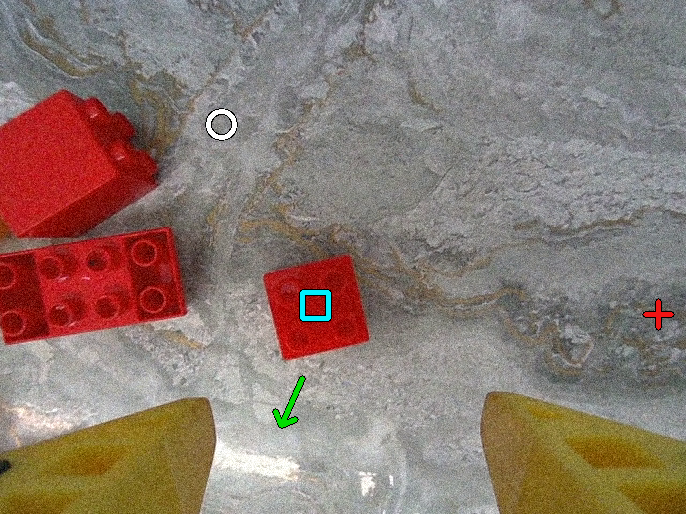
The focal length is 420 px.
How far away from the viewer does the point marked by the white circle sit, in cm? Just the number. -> 16.1
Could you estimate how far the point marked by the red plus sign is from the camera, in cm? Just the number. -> 17.0
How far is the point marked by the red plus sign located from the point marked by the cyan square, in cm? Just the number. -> 14.2
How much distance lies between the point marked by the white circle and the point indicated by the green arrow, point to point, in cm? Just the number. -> 12.1
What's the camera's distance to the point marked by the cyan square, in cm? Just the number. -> 14.6
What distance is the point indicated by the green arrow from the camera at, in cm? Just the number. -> 16.7
